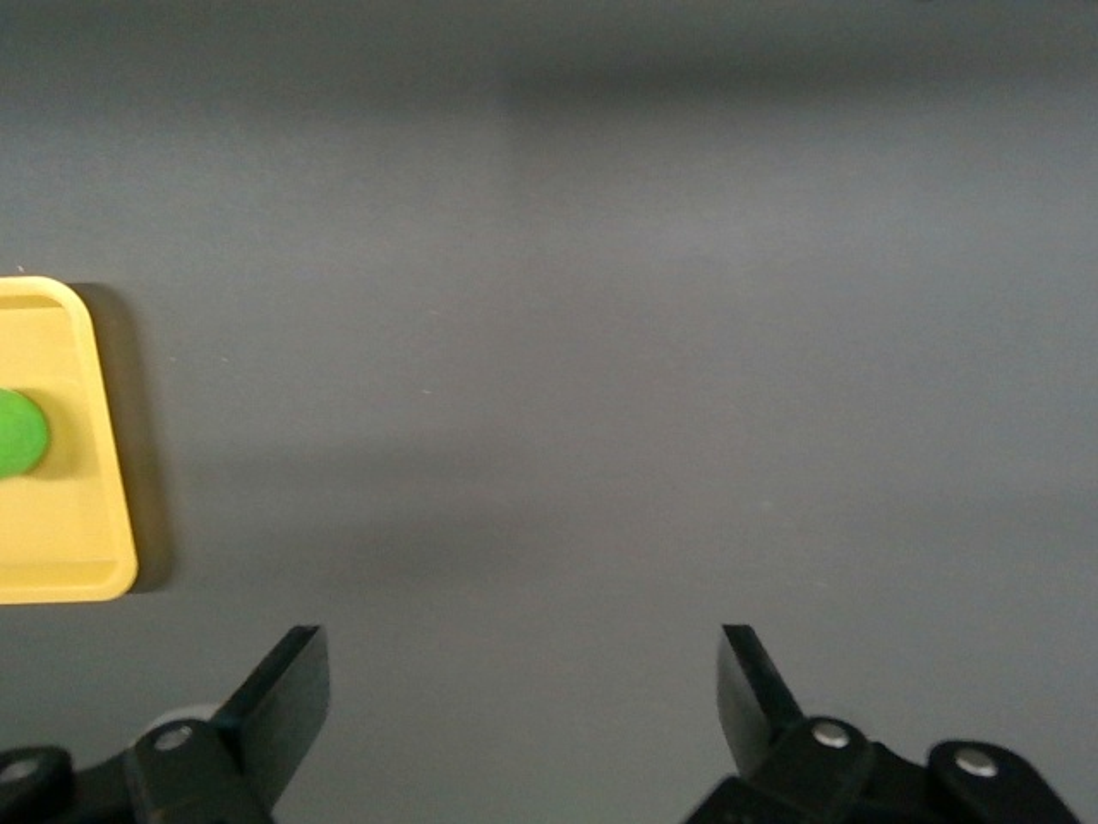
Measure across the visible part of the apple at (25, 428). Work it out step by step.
Real size: about 6.1 cm
Endpoints: (25, 397), (25, 472)
Size in pixels = 472 - 397 = 75 px
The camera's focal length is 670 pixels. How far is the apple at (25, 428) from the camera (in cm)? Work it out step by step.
Depth = focal length * real size / size in pixels = 670 * 6.1 / 75 = 54.5 cm
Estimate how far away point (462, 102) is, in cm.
49.5
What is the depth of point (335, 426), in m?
0.544
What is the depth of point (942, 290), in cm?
51.3
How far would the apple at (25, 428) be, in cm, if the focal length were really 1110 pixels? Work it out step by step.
Depth = focal length * real size / size in pixels = 1110 * 6.1 / 75 = 90.3 cm
